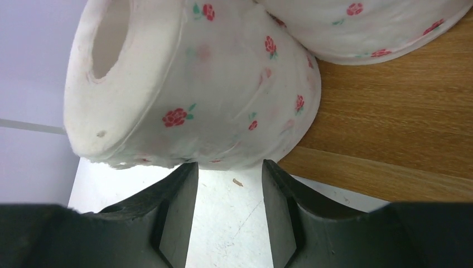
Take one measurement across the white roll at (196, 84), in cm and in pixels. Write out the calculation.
Actual size ≈ 15.2 cm
Edge pixels: (66, 84), (320, 84)
Size in the image = 320 − 66 = 254 px
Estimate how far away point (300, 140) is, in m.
0.165
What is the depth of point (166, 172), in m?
0.284
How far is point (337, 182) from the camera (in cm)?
14.6
